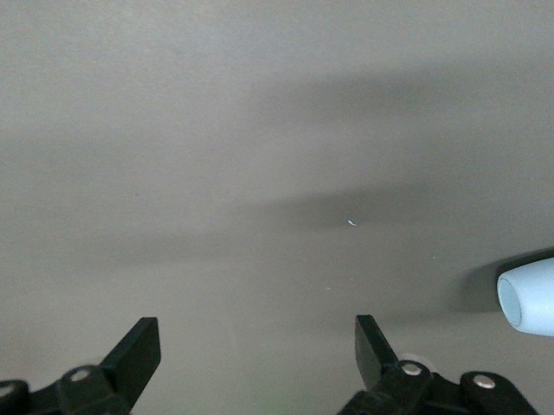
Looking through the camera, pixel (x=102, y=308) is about 0.357 m away.
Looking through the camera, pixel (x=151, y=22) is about 0.235 m away.
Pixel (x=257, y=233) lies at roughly 0.313 m from the camera.
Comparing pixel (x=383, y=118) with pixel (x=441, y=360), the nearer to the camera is pixel (x=383, y=118).
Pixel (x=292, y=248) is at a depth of 0.320 m.
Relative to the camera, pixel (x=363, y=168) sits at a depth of 0.283 m.
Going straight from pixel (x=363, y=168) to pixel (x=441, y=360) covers 0.261 m.
